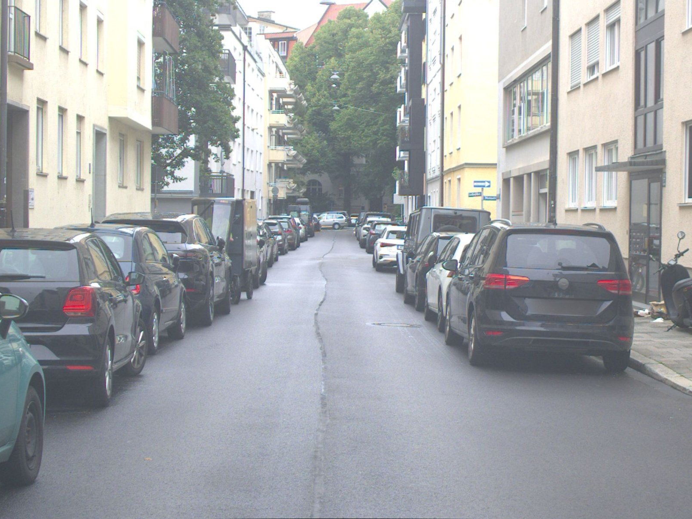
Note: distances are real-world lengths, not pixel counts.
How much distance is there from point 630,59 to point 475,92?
3583 centimetres

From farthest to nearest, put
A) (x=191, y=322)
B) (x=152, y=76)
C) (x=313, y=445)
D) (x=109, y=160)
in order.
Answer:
(x=152, y=76) > (x=109, y=160) > (x=191, y=322) > (x=313, y=445)

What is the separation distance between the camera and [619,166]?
1211 inches

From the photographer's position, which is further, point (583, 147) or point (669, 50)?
point (583, 147)

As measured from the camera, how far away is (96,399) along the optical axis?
11770 millimetres

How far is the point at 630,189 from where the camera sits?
29.7 m

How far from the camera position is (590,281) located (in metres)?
15.9

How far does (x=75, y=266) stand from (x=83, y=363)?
762mm

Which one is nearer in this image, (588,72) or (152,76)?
(588,72)

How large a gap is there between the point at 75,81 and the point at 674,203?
1447 centimetres

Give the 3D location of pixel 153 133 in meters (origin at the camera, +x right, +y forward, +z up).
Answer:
(-6.11, 47.04, 3.97)

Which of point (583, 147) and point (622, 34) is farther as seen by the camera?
point (583, 147)

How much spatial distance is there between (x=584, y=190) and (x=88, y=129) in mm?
11784

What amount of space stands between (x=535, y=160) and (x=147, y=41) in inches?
468

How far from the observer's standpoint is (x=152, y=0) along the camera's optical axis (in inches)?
1664

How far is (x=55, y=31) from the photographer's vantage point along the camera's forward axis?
30901 millimetres

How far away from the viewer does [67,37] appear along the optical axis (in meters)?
31.8

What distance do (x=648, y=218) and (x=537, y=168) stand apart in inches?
587

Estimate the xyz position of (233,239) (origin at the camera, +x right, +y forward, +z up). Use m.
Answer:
(-2.13, 28.12, 0.38)

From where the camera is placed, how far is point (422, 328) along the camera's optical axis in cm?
2236

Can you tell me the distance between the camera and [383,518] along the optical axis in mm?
7823

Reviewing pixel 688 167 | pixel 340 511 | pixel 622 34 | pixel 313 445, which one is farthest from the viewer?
pixel 622 34

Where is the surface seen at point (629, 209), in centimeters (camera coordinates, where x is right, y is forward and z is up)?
(557, 2914, 97)
